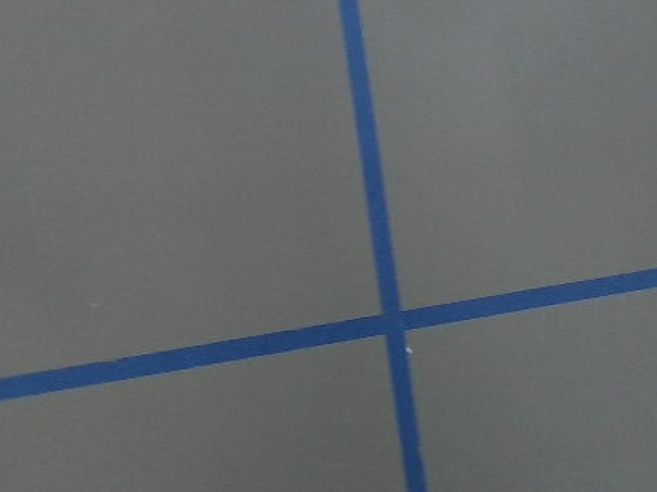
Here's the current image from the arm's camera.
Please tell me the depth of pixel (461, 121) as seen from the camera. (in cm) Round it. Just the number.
36
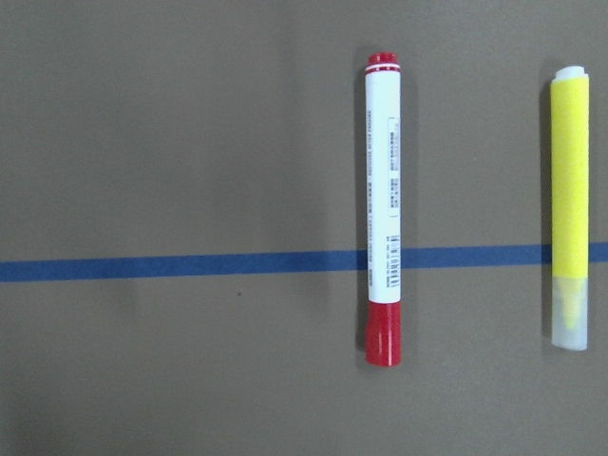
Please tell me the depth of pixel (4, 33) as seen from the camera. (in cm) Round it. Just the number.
20
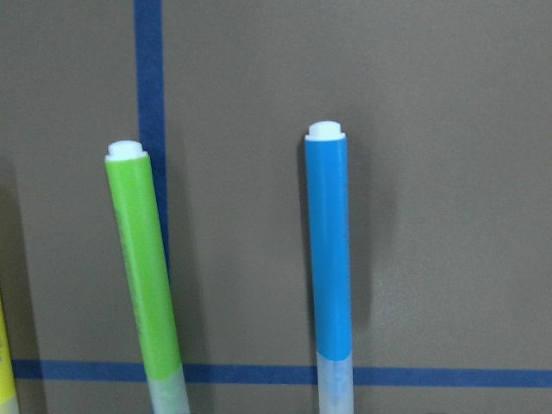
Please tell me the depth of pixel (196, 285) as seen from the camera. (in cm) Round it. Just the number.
17
